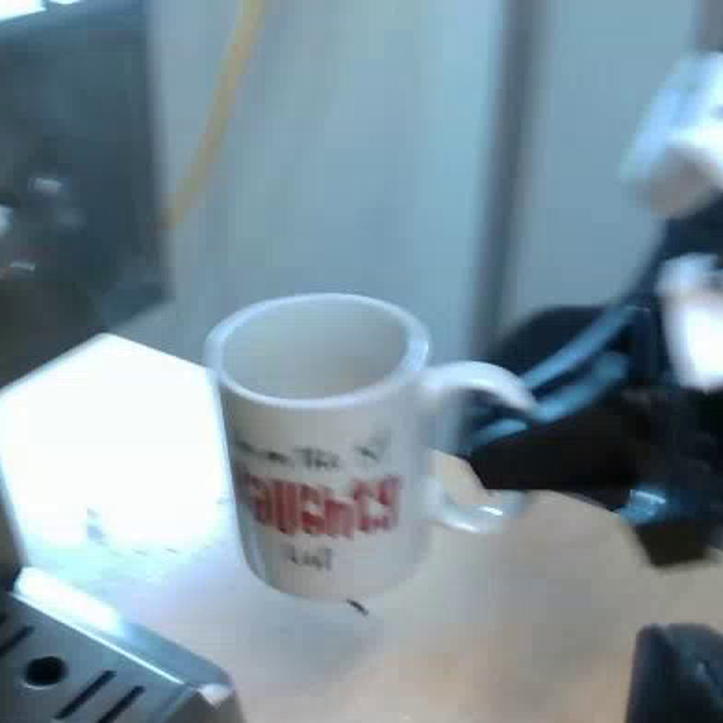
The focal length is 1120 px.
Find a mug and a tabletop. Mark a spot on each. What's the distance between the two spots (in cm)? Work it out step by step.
Mug: at (319, 445), depth ~ 38.7 cm
Tabletop: at (512, 705), depth ~ 53.3 cm
Gap in the image plane ~ 15.5 cm
Depth gap = 53.3 - 38.7 = 14.6 cm
Distance = sqrt(gap in the image plane**2 + depth gap**2) = sqrt(15.5**2 + 14.6**2) = 21.3 cm
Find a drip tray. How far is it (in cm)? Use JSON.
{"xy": [78, 694], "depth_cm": 45.5}
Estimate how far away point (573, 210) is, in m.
1.211
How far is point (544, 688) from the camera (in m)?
0.542
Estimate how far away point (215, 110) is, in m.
1.443
